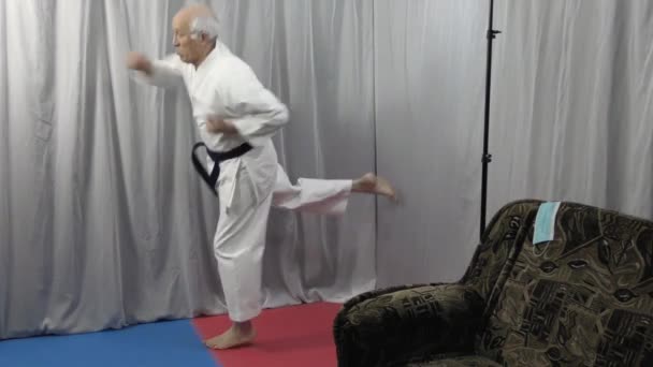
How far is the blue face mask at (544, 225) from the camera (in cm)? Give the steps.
Opposite edges: (549, 201), (541, 243)
Real size ≈ 13.2 cm
Size in pixels = sqrt((549 - 541)^2 + (243 - 201)^2) = 43 px
Focal length ≈ 610 px
Depth = focal length * real size / size in pixels = 610 * 13.2 / 43 = 187.3 cm
